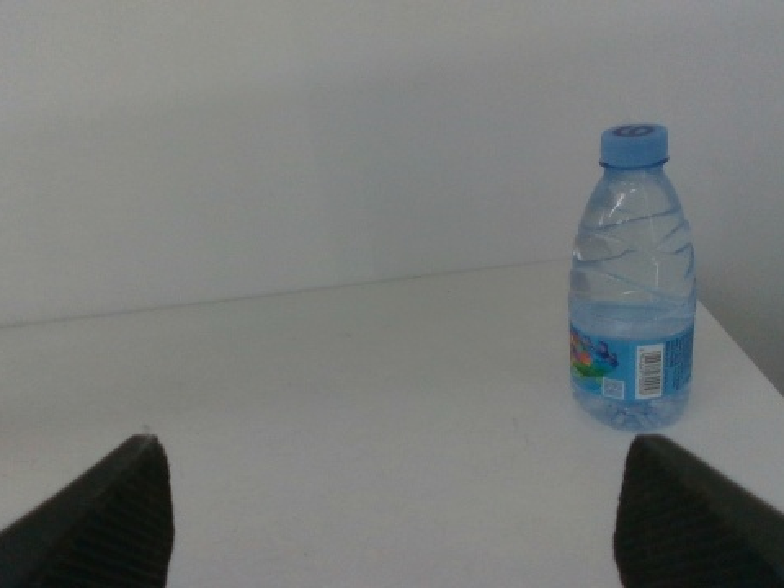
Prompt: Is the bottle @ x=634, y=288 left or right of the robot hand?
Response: Measured against the claw, the bottle @ x=634, y=288 lies right.

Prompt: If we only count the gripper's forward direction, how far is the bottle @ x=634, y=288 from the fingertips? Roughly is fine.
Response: The approach depth from the fingertips to the bottle @ x=634, y=288 is about 10 inches.

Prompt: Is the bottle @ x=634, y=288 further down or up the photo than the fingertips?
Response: The bottle @ x=634, y=288 is further up in the photo.

